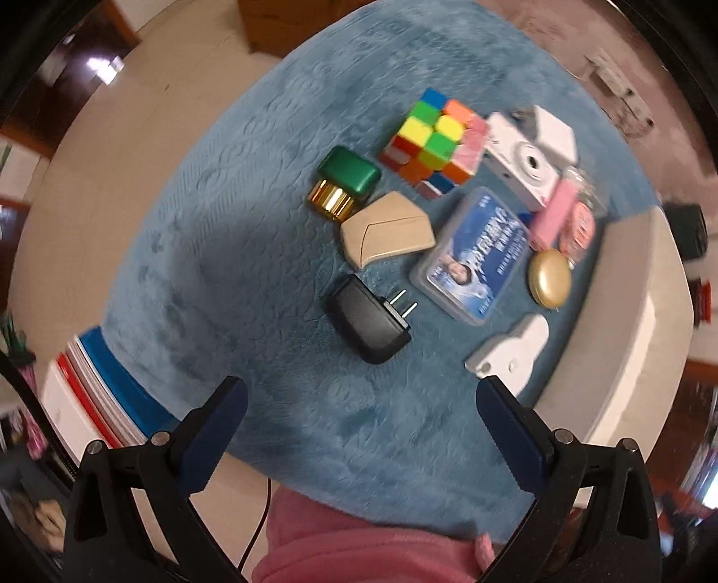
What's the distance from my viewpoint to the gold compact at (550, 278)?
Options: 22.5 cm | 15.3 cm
22.5 cm
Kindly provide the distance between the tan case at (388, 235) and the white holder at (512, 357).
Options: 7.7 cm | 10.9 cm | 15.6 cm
15.6 cm
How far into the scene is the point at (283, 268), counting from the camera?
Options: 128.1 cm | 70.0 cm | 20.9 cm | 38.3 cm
20.9 cm
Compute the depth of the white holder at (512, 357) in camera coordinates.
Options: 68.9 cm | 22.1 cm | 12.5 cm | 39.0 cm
22.1 cm
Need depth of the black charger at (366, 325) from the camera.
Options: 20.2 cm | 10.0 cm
20.2 cm
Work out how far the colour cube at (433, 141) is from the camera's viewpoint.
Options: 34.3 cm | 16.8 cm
16.8 cm
